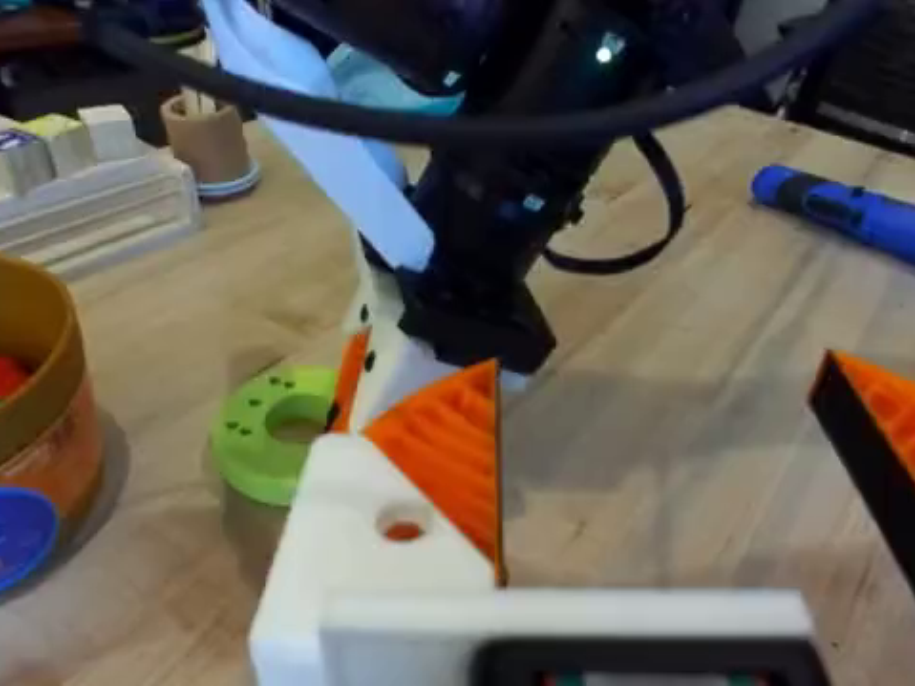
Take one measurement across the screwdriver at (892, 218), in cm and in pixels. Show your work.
True span: about 4.3 cm
Endpoints: (882, 249), (898, 201)
Span in pixels = sqrt((898 - 882)^2 + (249 - 201)^2) = 51 px
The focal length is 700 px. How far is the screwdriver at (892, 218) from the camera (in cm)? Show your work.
Distance = focal length * true span / span in pixels = 700 * 4.3 / 51 = 59.0 cm
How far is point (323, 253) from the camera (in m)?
0.531
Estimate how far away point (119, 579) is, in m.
0.306
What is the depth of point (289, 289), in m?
0.491
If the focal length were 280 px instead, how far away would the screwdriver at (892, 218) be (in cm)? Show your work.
Distance = focal length * true span / span in pixels = 280 * 4.3 / 51 = 23.6 cm
